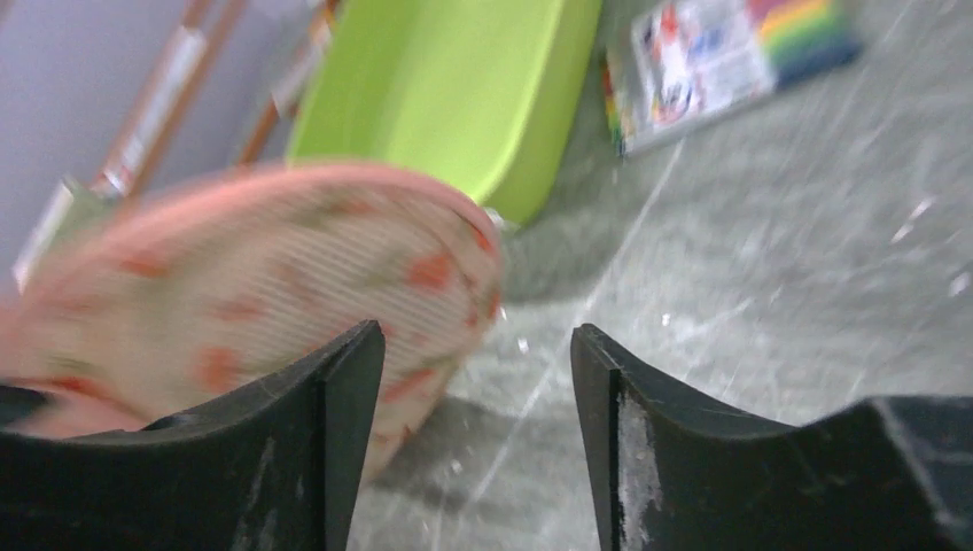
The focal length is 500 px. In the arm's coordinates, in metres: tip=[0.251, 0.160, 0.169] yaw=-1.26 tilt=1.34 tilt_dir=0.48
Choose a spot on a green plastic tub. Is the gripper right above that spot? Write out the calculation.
Green plastic tub: at (444, 91)
Going straight down, the gripper lands at: (661, 408)
Error right in the image ≈ -0.166 m
Error up in the image ≈ 0.313 m
Image right, in the arm's axes = (cos(yaw), sin(yaw)) = (cos(-1.26), sin(-1.26)) = (0.306, -0.952)
Image up, in the arm's axes = (-sin(yaw), cos(yaw)) = (0.952, 0.306)
Move = error right × image right + error up × image up = -0.166 × (0.306, -0.952) + 0.313 × (0.952, 0.306) = (0.247, 0.254) m
Goal = tip + move = (0.251, 0.160) + (0.247, 0.254) = (0.498, 0.414) m
Distance to move = √(0.247² + 0.254²) = 0.354 m
Lined up (within 0.02 m)? 0.354 ≥ 0.02, so no
